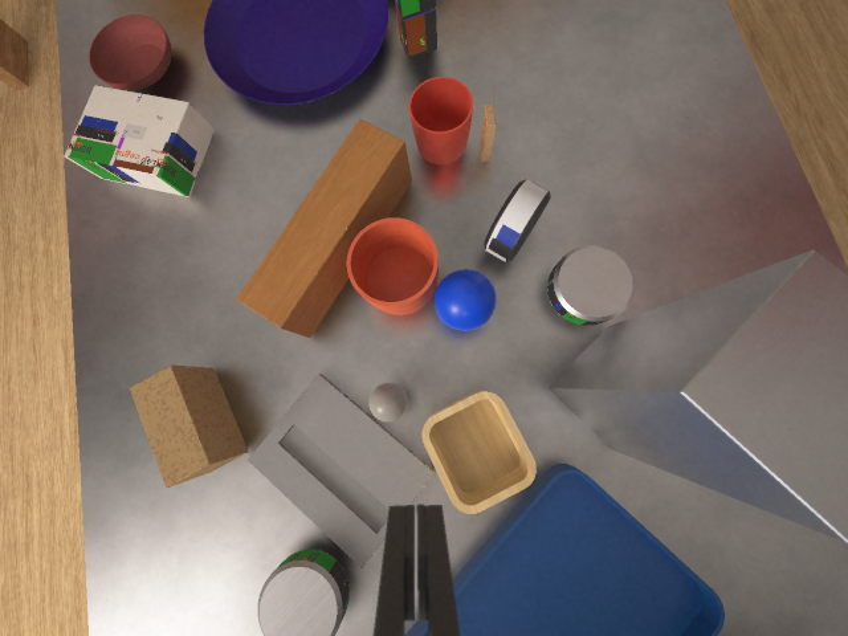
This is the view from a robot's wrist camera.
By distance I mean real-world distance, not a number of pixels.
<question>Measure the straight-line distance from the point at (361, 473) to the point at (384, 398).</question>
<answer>9.1 centimeters.</answer>
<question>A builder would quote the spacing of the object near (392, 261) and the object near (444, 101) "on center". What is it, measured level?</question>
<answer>18.8 centimeters.</answer>
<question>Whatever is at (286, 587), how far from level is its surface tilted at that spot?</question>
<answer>0°.</answer>
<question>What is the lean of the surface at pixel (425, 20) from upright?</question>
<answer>0°.</answer>
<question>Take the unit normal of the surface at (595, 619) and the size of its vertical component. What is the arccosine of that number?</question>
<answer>0°.</answer>
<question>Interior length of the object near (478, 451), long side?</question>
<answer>8.3 centimeters.</answer>
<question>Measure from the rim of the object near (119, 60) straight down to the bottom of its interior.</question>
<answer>2.6 centimeters.</answer>
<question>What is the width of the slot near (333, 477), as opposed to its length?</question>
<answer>2.7 centimeters.</answer>
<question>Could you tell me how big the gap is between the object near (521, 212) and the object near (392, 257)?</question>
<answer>5.3 centimeters.</answer>
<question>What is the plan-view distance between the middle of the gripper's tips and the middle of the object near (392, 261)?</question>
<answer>17.1 centimeters.</answer>
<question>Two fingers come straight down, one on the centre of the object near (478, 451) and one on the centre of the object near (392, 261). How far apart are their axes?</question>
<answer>20.4 centimeters.</answer>
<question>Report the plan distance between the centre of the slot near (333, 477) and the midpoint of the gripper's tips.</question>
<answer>13.0 centimeters.</answer>
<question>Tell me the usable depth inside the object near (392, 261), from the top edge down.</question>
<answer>6.4 centimeters.</answer>
